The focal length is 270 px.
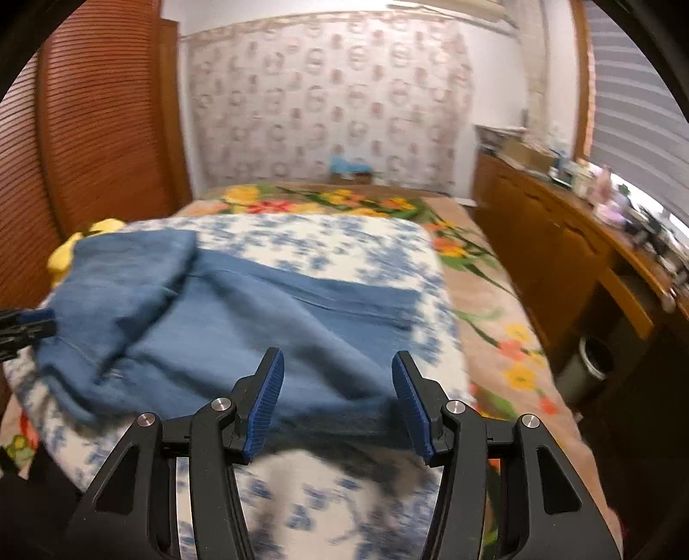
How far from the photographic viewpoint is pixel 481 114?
1530mm

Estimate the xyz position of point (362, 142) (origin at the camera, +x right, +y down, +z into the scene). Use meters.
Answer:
(0.197, -1.096, 1.816)

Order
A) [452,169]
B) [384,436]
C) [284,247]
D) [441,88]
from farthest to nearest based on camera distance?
[452,169], [441,88], [284,247], [384,436]

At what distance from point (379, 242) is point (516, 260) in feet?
4.43

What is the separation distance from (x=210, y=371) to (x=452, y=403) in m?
0.18

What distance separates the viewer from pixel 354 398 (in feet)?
0.50

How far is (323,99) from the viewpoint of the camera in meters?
1.63

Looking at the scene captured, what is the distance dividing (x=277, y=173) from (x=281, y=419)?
215.9 cm

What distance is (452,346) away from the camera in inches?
8.86

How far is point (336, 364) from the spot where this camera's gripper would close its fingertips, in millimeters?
39

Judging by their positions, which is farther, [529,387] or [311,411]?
[529,387]

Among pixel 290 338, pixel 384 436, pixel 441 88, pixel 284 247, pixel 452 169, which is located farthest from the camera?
pixel 452 169

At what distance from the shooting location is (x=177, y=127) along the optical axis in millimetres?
1600

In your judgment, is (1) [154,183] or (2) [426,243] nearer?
(2) [426,243]

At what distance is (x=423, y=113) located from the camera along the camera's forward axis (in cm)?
159.5

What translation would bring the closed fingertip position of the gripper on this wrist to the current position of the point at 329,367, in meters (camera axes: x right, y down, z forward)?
(-0.006, 0.017, 0.038)

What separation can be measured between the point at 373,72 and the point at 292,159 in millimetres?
949

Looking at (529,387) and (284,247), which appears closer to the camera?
(284,247)

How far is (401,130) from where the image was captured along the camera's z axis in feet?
5.61

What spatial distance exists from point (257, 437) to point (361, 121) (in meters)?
2.10

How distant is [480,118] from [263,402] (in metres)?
2.30

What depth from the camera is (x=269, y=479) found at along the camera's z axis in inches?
5.38

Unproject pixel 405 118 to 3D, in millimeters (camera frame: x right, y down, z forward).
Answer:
(512, -1247, 1645)

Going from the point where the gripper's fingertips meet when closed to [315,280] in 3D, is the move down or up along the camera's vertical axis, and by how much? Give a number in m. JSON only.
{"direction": "up", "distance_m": 0.042}

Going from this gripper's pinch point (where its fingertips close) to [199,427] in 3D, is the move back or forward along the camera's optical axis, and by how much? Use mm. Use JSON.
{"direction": "back", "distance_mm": 67}

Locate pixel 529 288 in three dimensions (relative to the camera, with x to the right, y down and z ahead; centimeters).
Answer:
(102.8, 1.4, 114.8)

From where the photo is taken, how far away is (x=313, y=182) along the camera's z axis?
80.20 inches
